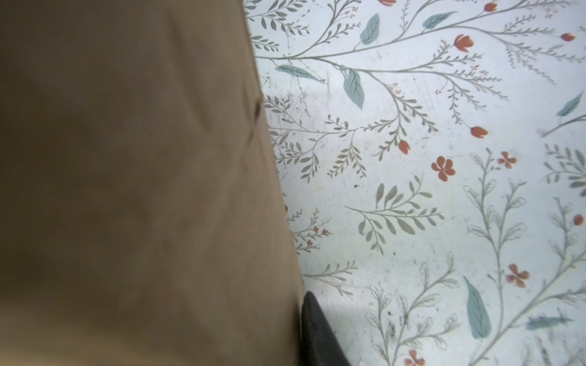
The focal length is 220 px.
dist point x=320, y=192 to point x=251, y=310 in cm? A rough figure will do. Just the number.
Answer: 10
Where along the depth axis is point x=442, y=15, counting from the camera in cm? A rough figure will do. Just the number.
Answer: 19
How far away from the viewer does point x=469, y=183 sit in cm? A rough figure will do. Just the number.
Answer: 17
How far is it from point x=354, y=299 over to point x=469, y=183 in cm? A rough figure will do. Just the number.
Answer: 12
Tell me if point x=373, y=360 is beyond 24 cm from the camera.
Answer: nope
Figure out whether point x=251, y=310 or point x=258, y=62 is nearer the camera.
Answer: point x=251, y=310
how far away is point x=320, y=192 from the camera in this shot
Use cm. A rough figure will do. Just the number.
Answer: 17
